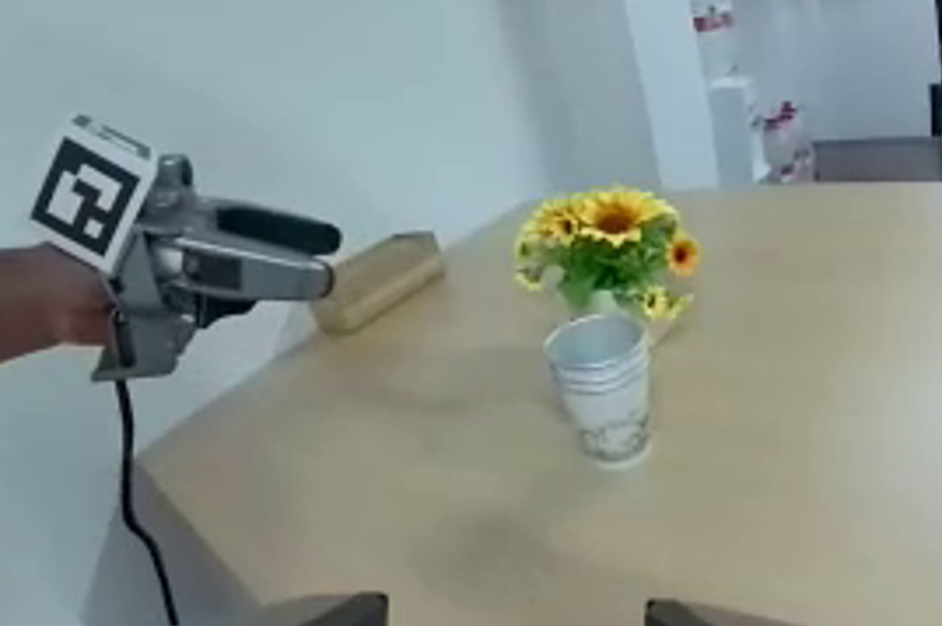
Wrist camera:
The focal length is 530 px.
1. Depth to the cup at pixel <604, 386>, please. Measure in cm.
37.1 centimetres
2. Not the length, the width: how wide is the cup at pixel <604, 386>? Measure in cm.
6.9 centimetres
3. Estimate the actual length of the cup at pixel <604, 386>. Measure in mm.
113 millimetres
